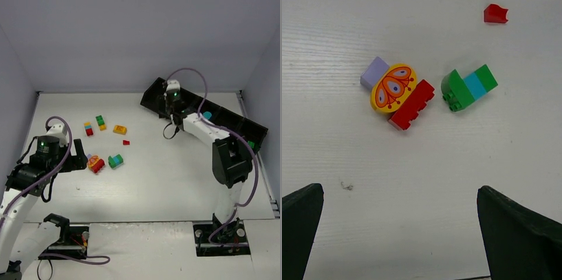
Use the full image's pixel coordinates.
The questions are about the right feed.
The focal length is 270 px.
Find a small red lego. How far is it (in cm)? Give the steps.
Pixel: (496, 14)
Edge pixels: (483, 13), (506, 13)
Size in pixels = 506 - 483 = 23 px
Actual size: about 3.2 cm
Distance = focal length * actual size / size in pixels = 270 * 3.2 / 23 = 37.6 cm
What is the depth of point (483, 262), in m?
0.382
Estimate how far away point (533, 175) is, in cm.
39.0
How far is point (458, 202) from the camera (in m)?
0.369
